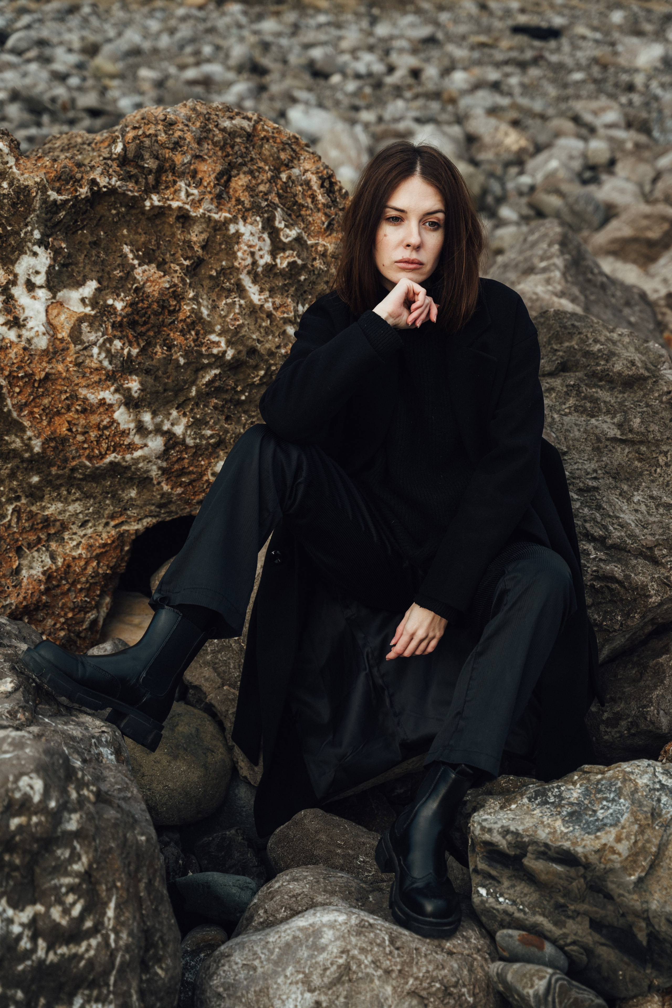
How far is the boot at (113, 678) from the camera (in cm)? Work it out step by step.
Edges: (22, 654), (161, 738)
Physical size ≈ 25.8 cm
Size in the image = √((161 − 22)² + (738 − 654)²) = 162 px
Focal length ≈ 1680 px
Distance = focal length × physical size ÷ size in the image = 1680 × 25.8 ÷ 162 = 267.6 cm
